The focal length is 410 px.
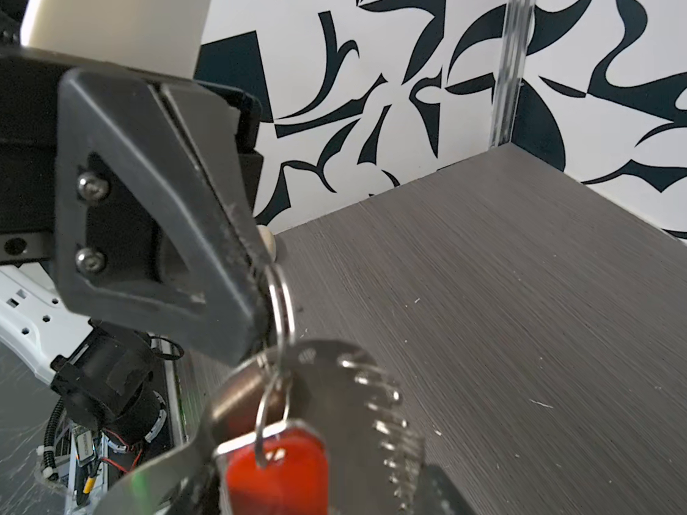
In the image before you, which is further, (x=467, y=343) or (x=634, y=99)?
(x=634, y=99)

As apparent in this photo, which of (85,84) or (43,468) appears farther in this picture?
(43,468)

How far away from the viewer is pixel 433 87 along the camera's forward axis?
0.78 meters

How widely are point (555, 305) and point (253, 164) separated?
51.2 cm

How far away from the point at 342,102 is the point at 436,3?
0.22m

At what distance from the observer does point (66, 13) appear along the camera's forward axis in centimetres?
10.9

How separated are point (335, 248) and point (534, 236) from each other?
31.0 cm

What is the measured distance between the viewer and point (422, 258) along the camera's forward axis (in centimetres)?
63.8

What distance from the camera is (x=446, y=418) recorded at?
18.02 inches

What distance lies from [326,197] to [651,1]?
21.80 inches

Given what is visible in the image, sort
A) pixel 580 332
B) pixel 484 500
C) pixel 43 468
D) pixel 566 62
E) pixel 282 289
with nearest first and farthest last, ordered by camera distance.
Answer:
1. pixel 282 289
2. pixel 484 500
3. pixel 43 468
4. pixel 580 332
5. pixel 566 62

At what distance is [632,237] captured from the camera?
0.63 m

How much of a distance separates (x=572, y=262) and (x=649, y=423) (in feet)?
0.74

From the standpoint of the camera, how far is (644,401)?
1.490ft

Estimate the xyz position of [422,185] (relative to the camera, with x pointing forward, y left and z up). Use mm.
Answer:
(781, -145, 127)

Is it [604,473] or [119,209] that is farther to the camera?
[604,473]

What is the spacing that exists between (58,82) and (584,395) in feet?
1.73

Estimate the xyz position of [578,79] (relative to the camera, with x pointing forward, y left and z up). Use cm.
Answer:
(70.6, -39.1, 28.1)

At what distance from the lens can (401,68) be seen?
2.393 ft

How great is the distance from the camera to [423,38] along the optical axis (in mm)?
715

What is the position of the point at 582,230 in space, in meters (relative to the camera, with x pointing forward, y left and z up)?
(0.653, -0.365, 0.040)

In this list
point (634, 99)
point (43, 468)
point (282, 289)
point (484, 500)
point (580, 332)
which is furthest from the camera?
point (634, 99)

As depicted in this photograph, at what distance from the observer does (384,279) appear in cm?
61.5
